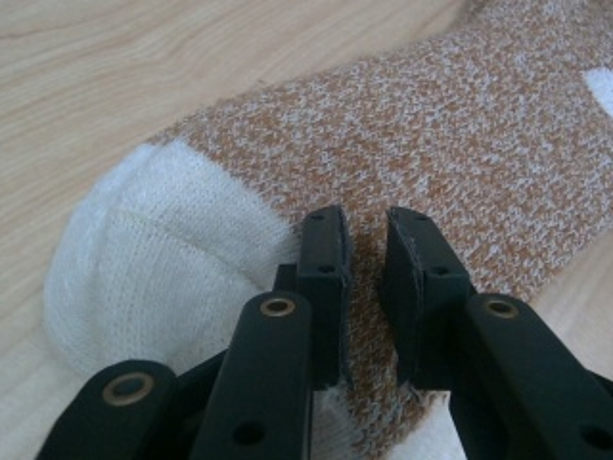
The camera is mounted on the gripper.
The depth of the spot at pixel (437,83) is 0.152 m.
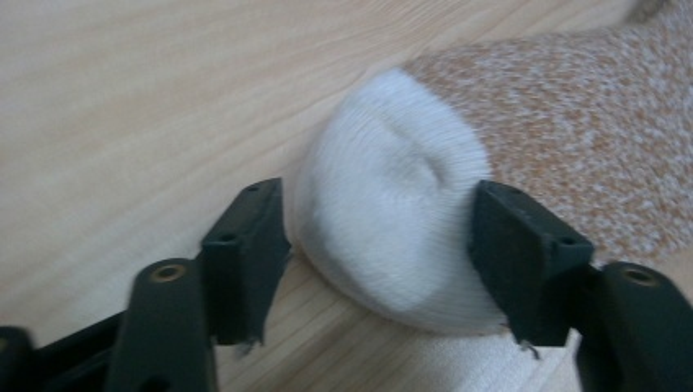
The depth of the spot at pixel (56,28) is 0.137 m.
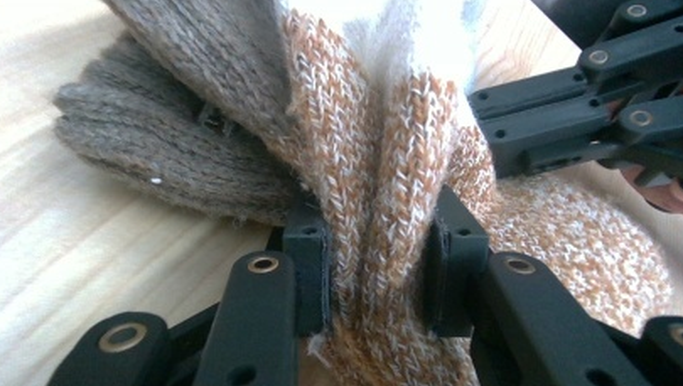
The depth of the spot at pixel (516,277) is 0.067 m.
